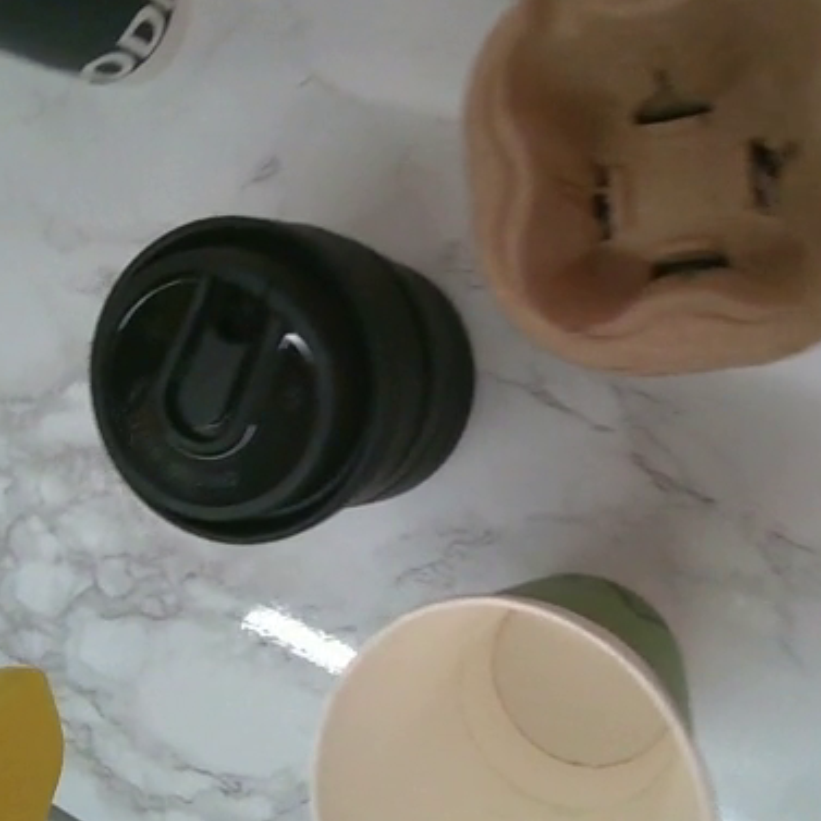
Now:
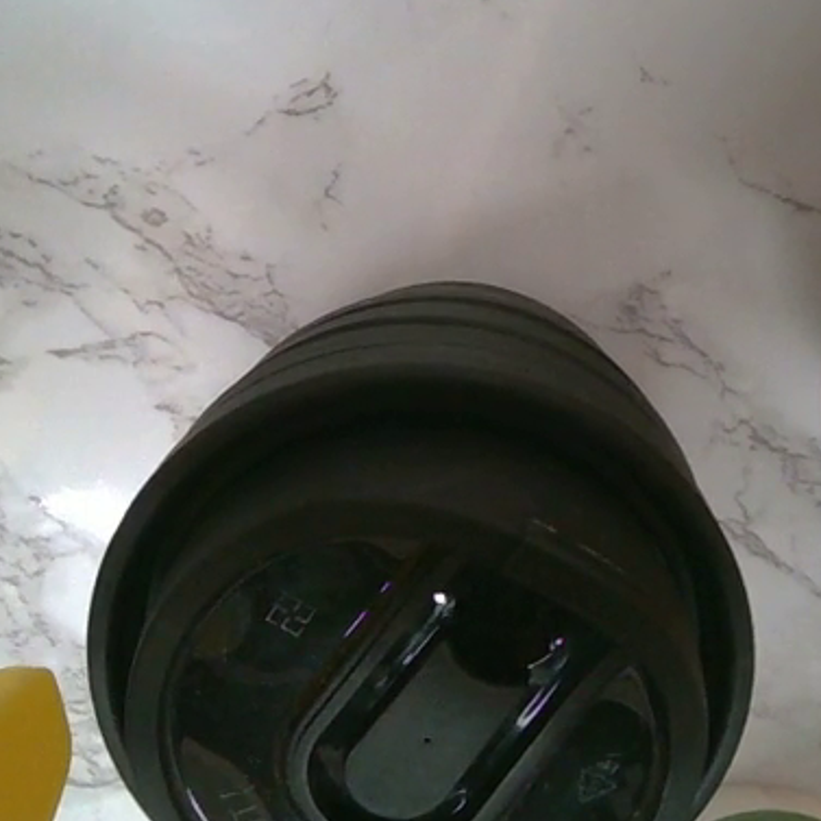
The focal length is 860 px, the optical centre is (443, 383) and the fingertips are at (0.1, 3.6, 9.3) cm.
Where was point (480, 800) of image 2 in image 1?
[239, 413]
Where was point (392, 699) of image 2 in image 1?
[193, 361]
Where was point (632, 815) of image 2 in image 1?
[312, 417]
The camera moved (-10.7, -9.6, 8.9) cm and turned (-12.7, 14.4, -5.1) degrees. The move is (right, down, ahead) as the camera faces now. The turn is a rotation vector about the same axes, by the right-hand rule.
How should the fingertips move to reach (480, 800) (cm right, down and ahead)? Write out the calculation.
Same point in image 1: (239, 413)
Lens distortion: small
Corrected for the turn = (239, 413) rotated by (12.7, -14.4, 5.1) degrees = (-10, 182)
Shift in y = 182 - 800 = -618 px
Pixels from centre = 182 - 383 = -201 px
Depth = (focal length * move down - pixels from centre * move ahead) / shift = (860 * (-9.6) - (-201) * 8.9) / (-618) = (-8256 - (-1788.9)) / (-618) = -6467.1 / (-618) = 10.5 cm
Right of the camera = (x - centre x) * depth / focal length = (480 - 443) * 10.5 / 860 = 0.5 cm
Down from the camera = (y - centre y) * depth / focal length = (800 - 383) * 10.5 / 860 = 5.1 cm
Offset = (right, down, depth) - fingertips = (0.5, 5.1, 10.5) - (0.1, 3.6, 9.3) = (0.4, 1.5, 1.2) cm
Would closing now pinch that exact spot? no
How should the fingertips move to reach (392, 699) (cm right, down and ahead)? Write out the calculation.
Same point in image 1: (193, 361)
Lens distortion: small
Corrected for the turn = (193, 361) rotated by (12.7, -14.4, 5.1) degrees = (-68, 114)
Shift in y = 114 - 699 = -585 px
Pixels from centre = 114 - 383 = -269 px
Depth = (focal length * move down - pixels from centre * move ahead) / shift = (860 * (-9.6) - (-269) * 8.9) / (-585) = (-8256 - (-2394.1)) / (-585) = -5861.9 / (-585) = 10.0 cm
Right of the camera = (x - centre x) * depth / focal length = (392 - 443) * 10.0 / 860 = -0.6 cm
Down from the camera = (y - centre y) * depth / focal length = (699 - 383) * 10.0 / 860 = 3.7 cm
Offset = (right, down, depth) - fingertips = (-0.6, 3.7, 10.0) - (0.1, 3.6, 9.3) = (-0.7, 0.1, 0.7) cm
Would closing now pinch that exact spot? maybe
